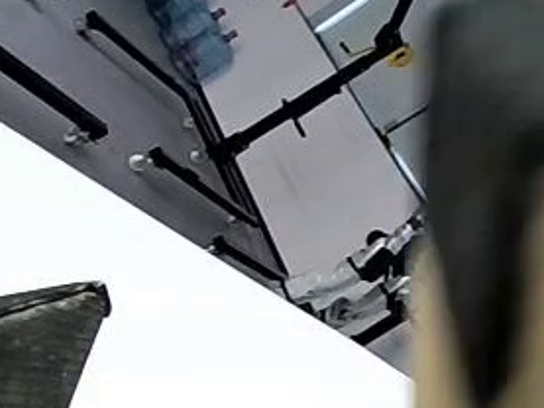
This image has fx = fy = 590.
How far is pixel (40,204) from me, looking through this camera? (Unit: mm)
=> 453 mm
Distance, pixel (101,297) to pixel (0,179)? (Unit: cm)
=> 36.2 cm
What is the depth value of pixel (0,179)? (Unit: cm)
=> 43.5 cm
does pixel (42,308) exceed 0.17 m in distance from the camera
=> No
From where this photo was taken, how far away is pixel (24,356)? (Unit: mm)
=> 84 mm
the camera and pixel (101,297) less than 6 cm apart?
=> No
